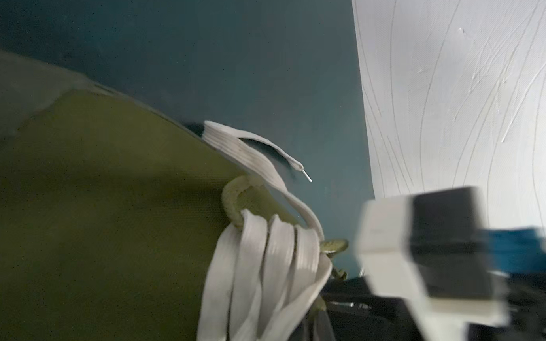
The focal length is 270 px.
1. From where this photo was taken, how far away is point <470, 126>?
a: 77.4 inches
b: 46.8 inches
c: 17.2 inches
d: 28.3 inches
c
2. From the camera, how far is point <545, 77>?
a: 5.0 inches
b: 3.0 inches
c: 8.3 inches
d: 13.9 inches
d
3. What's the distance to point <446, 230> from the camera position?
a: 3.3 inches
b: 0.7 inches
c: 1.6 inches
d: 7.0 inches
a
